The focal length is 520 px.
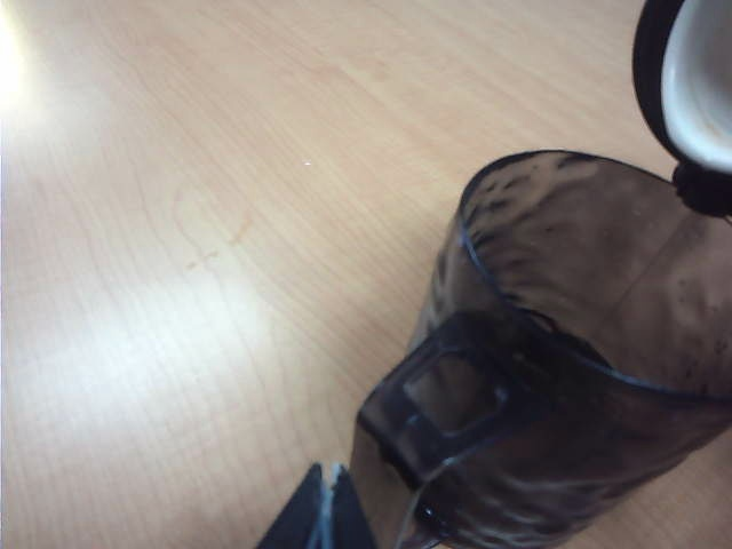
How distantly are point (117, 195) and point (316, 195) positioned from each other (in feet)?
0.30

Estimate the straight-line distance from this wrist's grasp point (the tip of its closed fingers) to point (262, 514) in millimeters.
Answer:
72

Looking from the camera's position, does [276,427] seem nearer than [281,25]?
Yes

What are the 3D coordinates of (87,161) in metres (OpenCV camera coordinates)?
(-0.138, -0.055, 0.250)

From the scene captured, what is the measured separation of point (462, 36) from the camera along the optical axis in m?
0.45

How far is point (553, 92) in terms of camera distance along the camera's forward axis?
40.5 cm

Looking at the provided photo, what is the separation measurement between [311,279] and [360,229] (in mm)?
42

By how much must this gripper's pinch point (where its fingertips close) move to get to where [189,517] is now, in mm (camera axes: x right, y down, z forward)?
(-44, 32, 55)

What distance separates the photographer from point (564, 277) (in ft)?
0.55

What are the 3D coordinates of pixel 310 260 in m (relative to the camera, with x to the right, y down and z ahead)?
(-0.029, -0.007, 0.231)

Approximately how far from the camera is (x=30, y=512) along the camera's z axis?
0.471 ft

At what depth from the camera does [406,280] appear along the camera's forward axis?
0.23 meters

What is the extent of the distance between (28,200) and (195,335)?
105 mm

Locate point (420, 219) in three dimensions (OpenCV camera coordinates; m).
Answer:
(0.023, -0.029, 0.266)

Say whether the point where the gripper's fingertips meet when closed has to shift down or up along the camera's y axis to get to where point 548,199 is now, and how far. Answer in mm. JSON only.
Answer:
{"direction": "up", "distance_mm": 60}

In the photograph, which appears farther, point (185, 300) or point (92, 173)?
point (92, 173)

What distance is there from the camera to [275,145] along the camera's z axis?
288mm

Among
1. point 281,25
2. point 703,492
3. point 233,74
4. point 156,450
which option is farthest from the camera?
point 281,25

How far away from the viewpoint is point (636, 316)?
0.510 ft

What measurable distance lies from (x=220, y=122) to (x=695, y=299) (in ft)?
0.82

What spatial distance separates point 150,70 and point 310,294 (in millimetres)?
203

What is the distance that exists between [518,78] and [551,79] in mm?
31

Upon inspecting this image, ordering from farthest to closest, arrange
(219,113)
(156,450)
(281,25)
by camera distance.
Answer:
(281,25) > (219,113) > (156,450)

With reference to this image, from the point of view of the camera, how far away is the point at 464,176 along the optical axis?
300 millimetres

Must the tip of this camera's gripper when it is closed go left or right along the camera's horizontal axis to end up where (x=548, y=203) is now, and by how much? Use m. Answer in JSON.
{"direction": "right", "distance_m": 0.060}

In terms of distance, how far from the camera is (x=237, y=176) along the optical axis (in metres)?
0.26

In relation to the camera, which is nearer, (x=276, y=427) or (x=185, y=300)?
(x=276, y=427)
